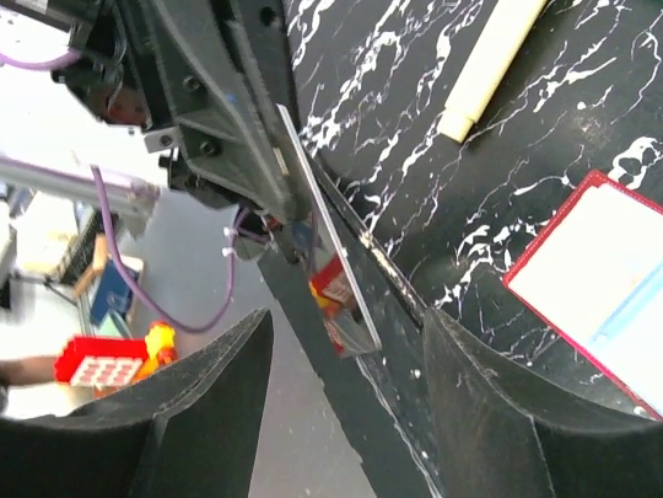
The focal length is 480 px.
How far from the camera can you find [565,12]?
0.377m

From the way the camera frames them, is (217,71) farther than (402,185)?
No

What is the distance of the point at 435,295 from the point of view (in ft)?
1.328

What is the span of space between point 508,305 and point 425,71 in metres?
0.245

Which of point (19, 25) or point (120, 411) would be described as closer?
point (120, 411)

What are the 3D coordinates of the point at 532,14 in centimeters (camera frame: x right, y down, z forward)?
(15.8, -18.5, 37.3)

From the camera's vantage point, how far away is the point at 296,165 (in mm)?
183

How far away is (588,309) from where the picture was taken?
1.021ft

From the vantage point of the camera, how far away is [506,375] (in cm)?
9.0

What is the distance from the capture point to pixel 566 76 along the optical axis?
36.4 cm

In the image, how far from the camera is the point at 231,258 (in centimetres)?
62.9

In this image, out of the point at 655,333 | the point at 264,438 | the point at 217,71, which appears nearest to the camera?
the point at 217,71

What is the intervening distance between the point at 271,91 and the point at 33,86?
24.9cm

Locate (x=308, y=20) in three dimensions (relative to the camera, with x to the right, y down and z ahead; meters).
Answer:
(-0.029, -0.296, 0.627)

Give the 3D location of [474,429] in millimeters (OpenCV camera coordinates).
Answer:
(27, 34, 89)

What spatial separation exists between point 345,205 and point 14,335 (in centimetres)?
258.8

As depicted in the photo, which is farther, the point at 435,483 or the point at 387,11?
the point at 387,11

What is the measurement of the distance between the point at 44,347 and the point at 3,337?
0.190 meters

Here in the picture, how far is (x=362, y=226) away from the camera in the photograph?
0.482 m

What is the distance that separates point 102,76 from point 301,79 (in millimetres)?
334

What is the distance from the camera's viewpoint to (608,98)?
33.8 centimetres

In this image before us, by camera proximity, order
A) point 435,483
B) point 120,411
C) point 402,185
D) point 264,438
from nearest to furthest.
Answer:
point 120,411 → point 435,483 → point 402,185 → point 264,438

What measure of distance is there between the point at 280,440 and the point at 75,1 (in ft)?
1.362
